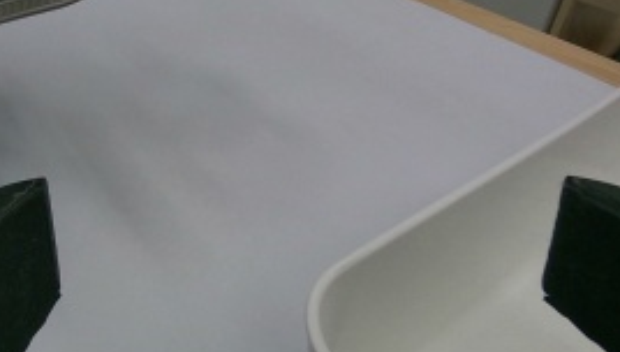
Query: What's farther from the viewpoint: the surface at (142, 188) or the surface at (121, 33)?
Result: The surface at (121, 33)
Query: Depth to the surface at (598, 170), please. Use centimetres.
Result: 26.3 centimetres
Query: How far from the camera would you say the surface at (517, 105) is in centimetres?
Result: 38.3 centimetres
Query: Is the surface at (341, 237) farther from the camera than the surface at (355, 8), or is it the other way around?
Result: The surface at (355, 8)
